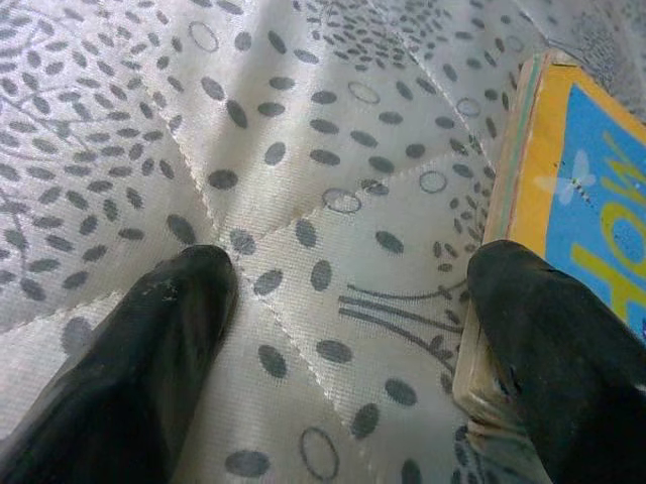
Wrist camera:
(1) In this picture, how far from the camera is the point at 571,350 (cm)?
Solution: 6.4 cm
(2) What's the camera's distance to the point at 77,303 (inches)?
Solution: 3.5 in
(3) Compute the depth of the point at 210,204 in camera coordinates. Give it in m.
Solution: 0.108 m
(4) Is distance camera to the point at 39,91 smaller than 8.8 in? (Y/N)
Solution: Y
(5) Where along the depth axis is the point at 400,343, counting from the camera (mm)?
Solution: 101 mm
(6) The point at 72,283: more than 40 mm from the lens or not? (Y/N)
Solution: Y
